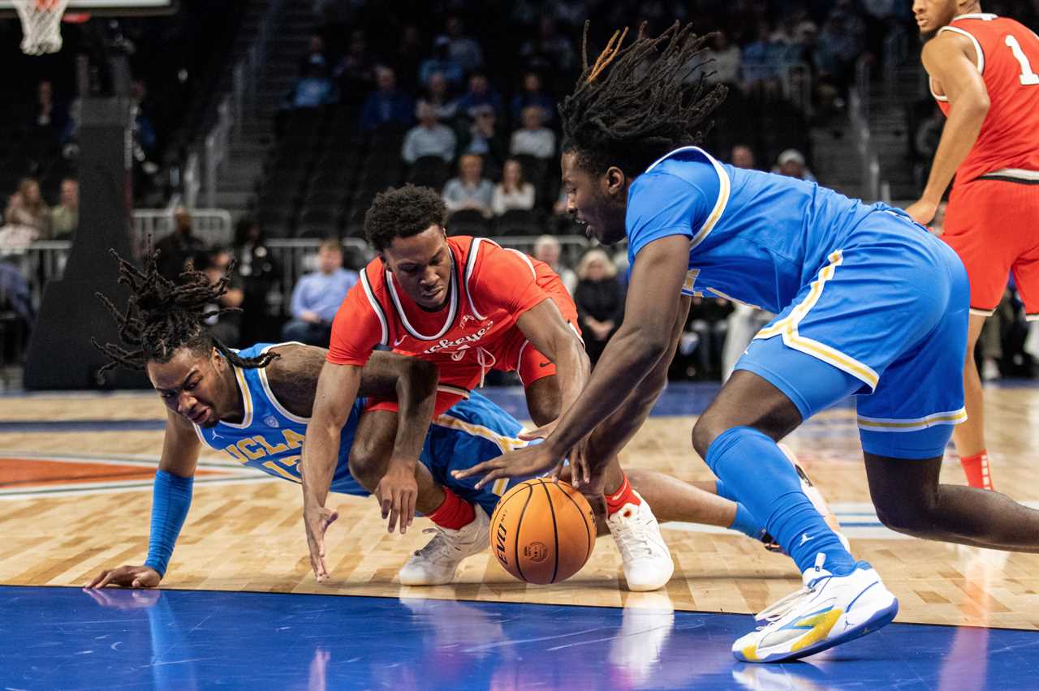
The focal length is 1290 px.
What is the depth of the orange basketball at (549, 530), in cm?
366.4
